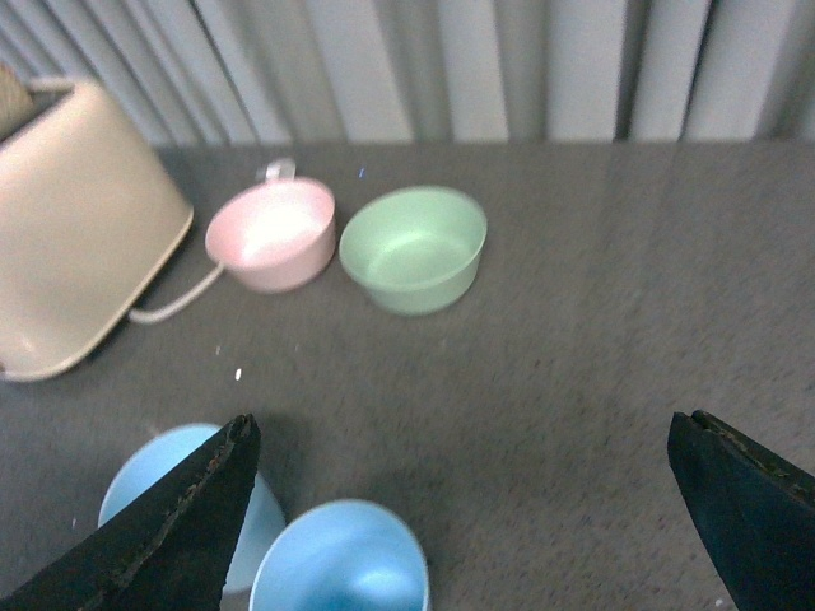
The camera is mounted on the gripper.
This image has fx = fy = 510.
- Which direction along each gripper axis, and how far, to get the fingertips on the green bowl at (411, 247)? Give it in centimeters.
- 1cm left, 11cm down, 35cm forward
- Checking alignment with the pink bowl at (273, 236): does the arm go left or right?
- Left
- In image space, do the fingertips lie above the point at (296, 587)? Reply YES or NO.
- YES
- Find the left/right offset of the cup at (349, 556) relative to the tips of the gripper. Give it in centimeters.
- 4cm left
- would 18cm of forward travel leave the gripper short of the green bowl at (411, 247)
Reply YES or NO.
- YES
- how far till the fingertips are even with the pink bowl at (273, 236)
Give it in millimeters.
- Roughly 384mm
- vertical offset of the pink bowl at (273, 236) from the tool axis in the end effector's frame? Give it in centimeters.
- 11cm down
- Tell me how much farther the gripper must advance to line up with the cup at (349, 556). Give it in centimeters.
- Roughly 9cm
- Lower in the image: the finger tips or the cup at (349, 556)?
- The cup at (349, 556)
